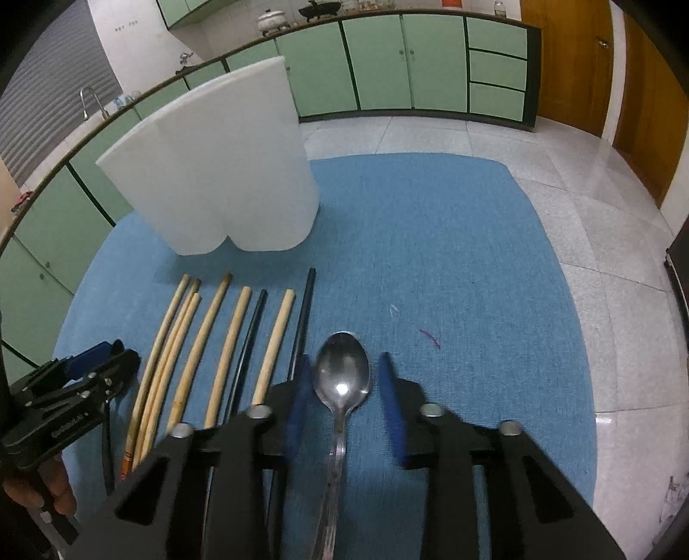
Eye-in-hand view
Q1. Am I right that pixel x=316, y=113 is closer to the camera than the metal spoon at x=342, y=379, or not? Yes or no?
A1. no

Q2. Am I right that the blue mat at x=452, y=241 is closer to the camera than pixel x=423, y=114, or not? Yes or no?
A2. yes

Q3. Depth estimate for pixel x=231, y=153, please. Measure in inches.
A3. Roughly 4.4 inches from the viewpoint.

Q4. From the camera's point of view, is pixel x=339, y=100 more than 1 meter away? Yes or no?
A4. yes

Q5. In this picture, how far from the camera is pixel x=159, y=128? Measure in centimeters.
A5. Close to 9.1 centimeters.

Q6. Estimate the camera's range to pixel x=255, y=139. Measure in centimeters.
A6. That's 10.8 centimeters.

